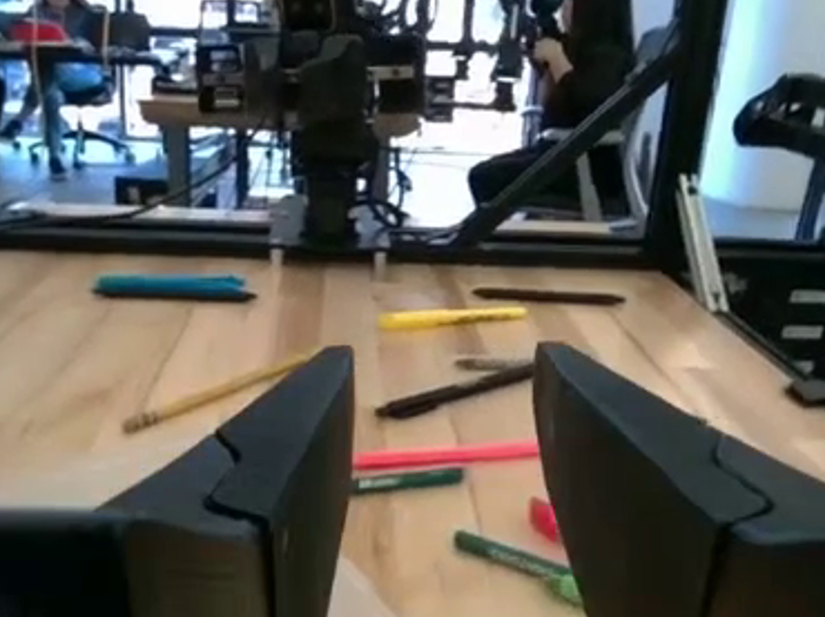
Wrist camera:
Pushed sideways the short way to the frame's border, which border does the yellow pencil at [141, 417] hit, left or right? Left
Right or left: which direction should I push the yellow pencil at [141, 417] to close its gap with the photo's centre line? Right
